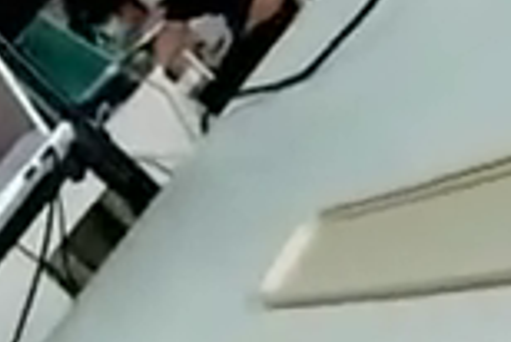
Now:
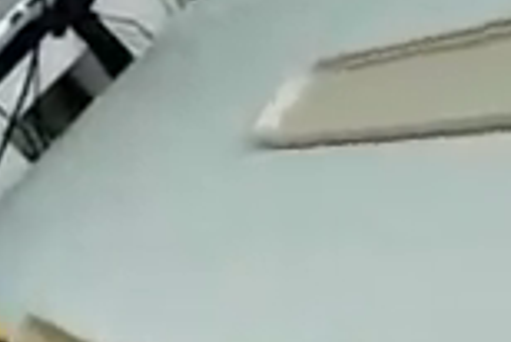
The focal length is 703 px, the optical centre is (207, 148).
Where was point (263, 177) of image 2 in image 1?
[275, 339]
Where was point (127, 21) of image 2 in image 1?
[147, 156]
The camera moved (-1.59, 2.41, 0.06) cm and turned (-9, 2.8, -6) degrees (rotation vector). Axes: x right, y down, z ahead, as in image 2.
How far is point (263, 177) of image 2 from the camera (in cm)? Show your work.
Same point in image 1: (275, 339)
Lens distortion: too large to triangulate
Depth ≈ 29.8 cm
